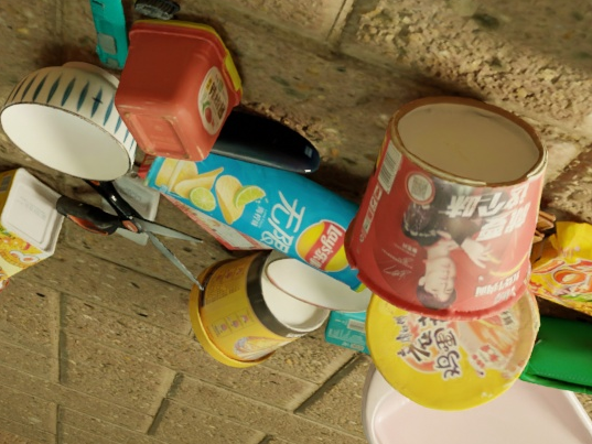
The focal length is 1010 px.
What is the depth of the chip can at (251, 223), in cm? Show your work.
Opposite edges: (147, 174), (344, 237)
Actual size parallel to the image plane ≈ 17.7 cm
Size in pixels = √((344 - 147)² + (237 - 174)²) = 207 px
Distance = focal length × actual size / size in pixels = 1010 × 17.7 / 207 = 86.4 cm
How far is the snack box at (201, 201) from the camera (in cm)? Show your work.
Opposite edges: (156, 158), (269, 247)
Actual size parallel to the image plane ≈ 13.8 cm
Size in pixels = √((269 - 156)² + (247 - 158)²) = 144 px
Distance = focal length × actual size / size in pixels = 1010 × 13.8 / 144 = 96.8 cm
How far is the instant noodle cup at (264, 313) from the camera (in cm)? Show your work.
Opposite edges: (189, 318), (288, 259)
Actual size parallel to the image plane ≈ 12.1 cm
Size in pixels = √((288 - 189)² + (318 - 259)²) = 115 px
Distance = focal length × actual size / size in pixels = 1010 × 12.1 / 115 = 106.3 cm
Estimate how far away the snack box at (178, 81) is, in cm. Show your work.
Opposite edges: (178, 20), (178, 159)
Actual size parallel to the image plane ≈ 10.5 cm
Size in pixels = 159 - 20 = 139 px
Distance = focal length × actual size / size in pixels = 1010 × 10.5 / 139 = 76.3 cm
